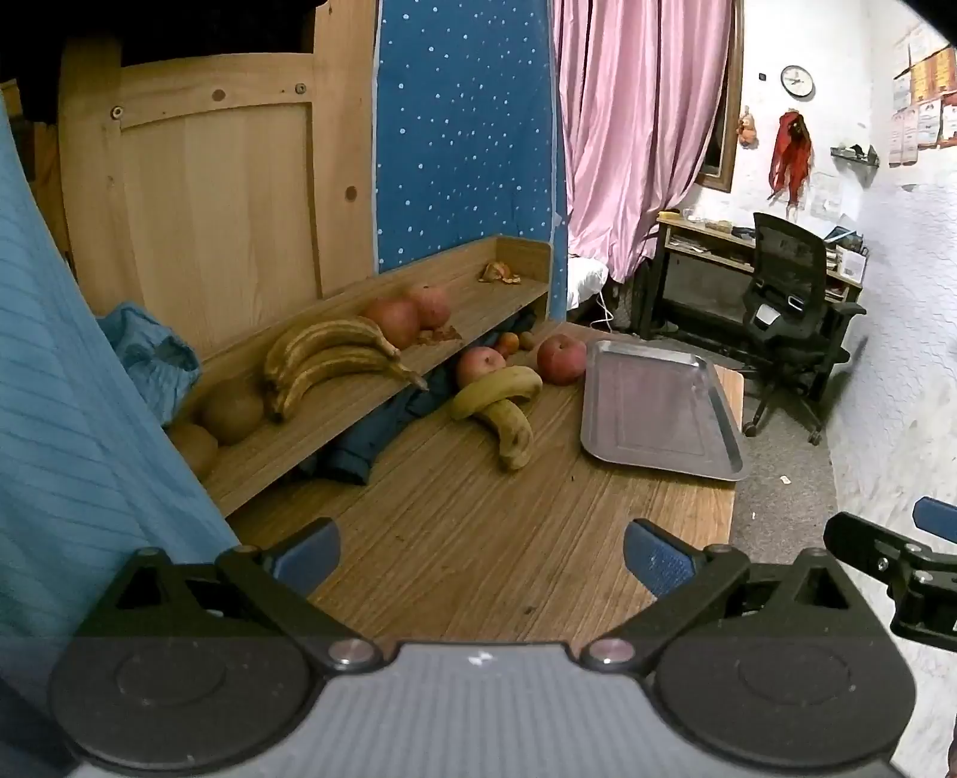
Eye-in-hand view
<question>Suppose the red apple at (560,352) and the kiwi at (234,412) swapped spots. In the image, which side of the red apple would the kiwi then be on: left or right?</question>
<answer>Right</answer>
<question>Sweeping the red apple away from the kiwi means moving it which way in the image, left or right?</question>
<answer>Right</answer>
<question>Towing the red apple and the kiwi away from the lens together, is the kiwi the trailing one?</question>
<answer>Yes</answer>
